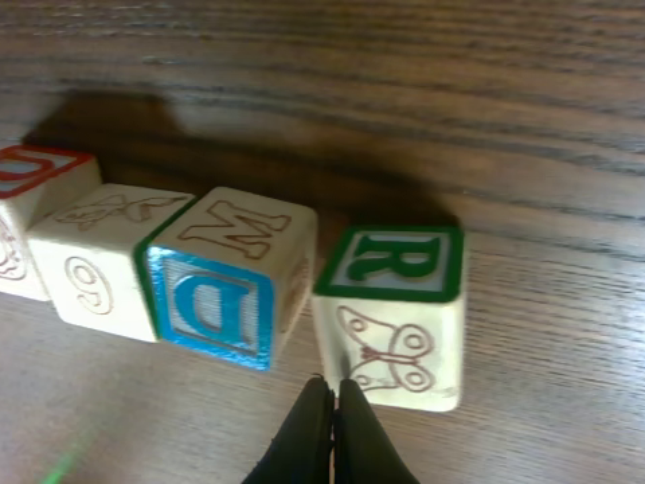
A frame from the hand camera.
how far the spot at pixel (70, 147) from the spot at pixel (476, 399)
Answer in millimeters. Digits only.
140
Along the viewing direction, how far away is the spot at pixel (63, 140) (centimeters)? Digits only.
13
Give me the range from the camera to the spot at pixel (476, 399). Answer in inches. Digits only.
5
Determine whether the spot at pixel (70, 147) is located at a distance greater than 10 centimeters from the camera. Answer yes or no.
Yes
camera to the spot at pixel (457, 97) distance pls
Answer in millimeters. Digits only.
89
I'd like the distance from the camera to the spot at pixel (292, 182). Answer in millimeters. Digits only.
110
